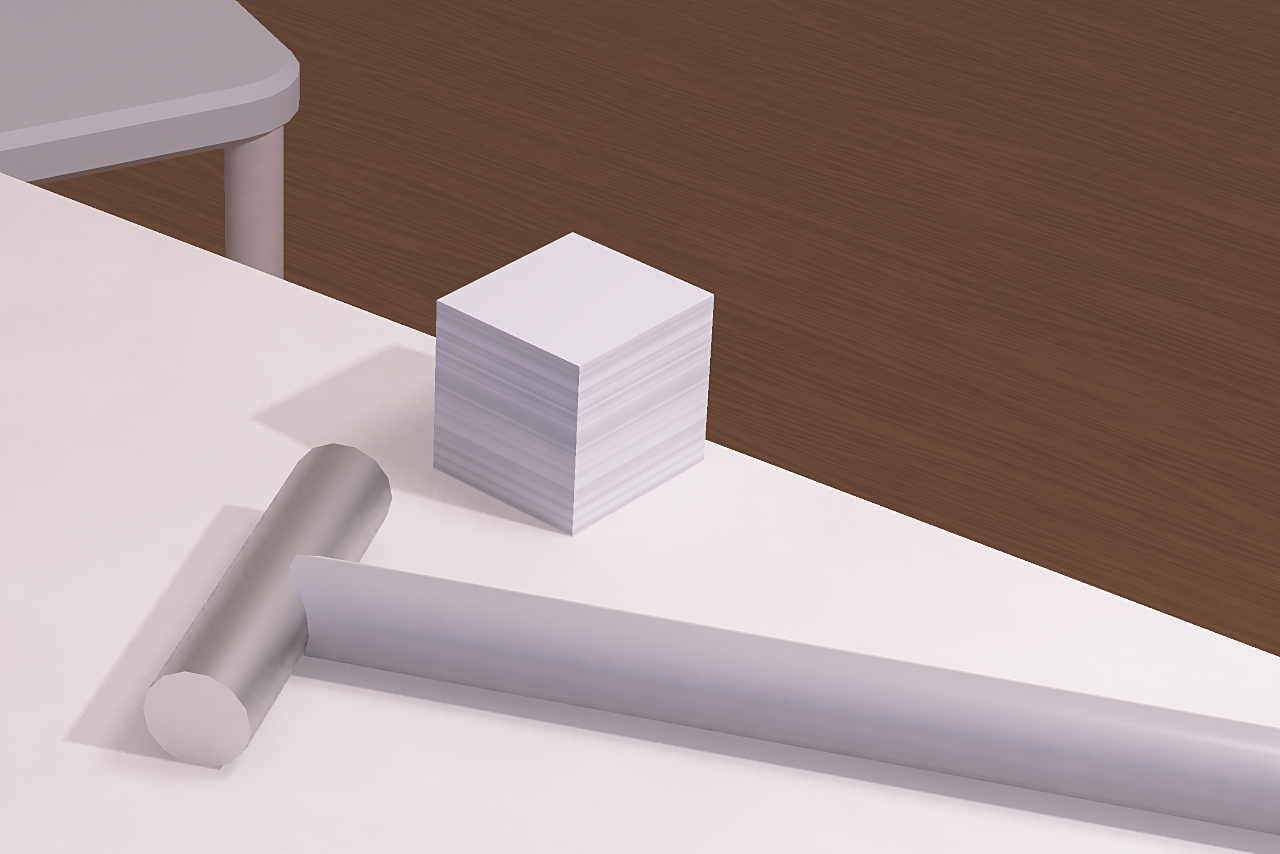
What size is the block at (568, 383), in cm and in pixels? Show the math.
Actual size ≈ 7.3 cm
Edge pixels: (435, 376), (707, 392)
Size in the image = sqrt((707 - 435)^2 + (392 - 376)^2) = 272 px
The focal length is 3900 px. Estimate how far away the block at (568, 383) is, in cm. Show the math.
Depth = focal length * actual size / size in the image = 3900 * 7.3 / 272 = 104.7 cm
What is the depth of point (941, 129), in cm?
285.9
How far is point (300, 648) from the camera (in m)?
0.949
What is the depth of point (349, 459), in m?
1.001
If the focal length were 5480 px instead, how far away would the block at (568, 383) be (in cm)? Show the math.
Depth = focal length * actual size / size in the image = 5480 * 7.3 / 272 = 147.1 cm
